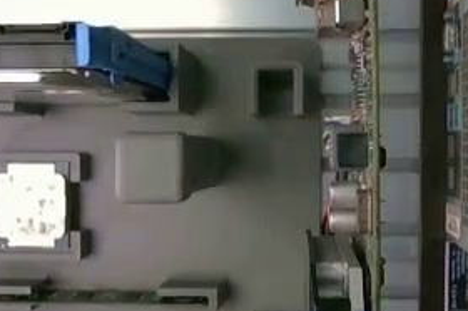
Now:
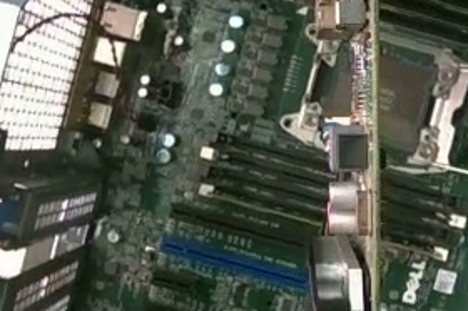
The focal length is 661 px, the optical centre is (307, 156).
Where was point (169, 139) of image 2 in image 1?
out of view
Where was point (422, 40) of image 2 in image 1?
out of view
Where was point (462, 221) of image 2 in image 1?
out of view
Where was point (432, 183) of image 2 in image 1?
out of view
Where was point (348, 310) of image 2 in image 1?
moved
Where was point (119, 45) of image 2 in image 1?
out of view
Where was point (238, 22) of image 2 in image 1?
out of view
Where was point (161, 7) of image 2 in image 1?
out of view
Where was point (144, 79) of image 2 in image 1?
out of view
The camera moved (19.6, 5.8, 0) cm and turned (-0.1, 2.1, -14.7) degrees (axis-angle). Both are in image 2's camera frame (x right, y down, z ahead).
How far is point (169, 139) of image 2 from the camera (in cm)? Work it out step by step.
Same point in image 1: out of view, so can't triangulate
Estimated depth ≈ 38.7 cm
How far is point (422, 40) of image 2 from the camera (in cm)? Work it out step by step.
Same point in image 1: out of view, so can't triangulate
Estimated depth ≈ 39.3 cm
